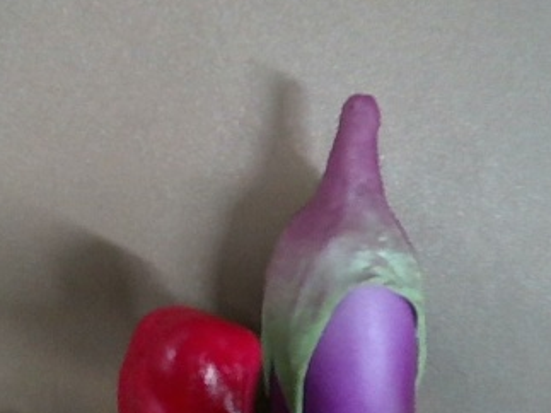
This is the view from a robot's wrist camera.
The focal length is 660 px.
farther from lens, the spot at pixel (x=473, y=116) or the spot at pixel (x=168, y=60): the spot at pixel (x=473, y=116)
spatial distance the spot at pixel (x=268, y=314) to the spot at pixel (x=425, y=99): 0.067 m
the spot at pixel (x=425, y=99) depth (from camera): 0.174 m
